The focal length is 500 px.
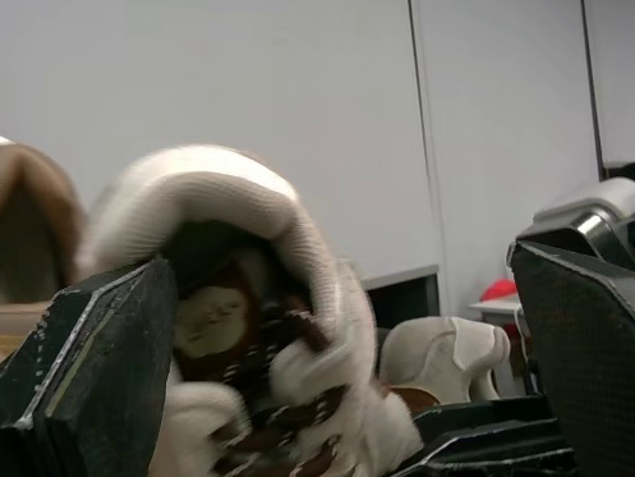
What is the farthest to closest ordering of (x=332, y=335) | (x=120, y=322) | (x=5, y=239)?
(x=5, y=239) → (x=332, y=335) → (x=120, y=322)

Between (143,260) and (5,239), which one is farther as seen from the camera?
(5,239)

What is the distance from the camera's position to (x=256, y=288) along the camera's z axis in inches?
4.31

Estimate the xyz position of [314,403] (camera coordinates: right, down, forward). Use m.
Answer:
(-0.001, 0.033, 0.102)

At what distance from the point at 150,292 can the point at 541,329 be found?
0.234 feet

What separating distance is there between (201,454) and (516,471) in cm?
7.2

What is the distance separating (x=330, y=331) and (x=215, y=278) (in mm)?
29

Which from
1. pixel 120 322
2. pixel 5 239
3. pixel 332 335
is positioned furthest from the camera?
pixel 5 239

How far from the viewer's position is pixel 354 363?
0.101m

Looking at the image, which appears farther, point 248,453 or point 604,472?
point 248,453

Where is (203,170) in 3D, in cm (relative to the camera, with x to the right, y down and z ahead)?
(-2.1, -1.3, 9.3)

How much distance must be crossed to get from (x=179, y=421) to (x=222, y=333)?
2.0 cm

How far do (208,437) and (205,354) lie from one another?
0.057 feet

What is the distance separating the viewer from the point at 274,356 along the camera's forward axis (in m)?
0.102

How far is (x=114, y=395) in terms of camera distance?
6.7cm

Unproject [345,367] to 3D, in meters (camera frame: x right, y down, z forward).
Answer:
(0.006, 0.025, 0.100)

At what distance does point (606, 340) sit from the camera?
0.073 m

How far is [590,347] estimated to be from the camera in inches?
3.02

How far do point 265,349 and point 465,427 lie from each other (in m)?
0.060

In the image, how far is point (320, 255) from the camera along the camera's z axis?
105 millimetres

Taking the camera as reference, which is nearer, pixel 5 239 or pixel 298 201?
pixel 298 201

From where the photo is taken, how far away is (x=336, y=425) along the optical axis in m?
0.106

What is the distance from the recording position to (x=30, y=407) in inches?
2.19
